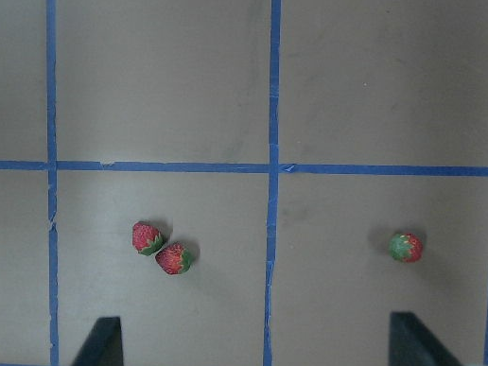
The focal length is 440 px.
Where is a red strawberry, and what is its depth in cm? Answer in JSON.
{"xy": [175, 259], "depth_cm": 45.7}
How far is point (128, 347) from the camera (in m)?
0.498
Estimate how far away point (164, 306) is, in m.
0.492
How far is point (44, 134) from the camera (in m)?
0.484
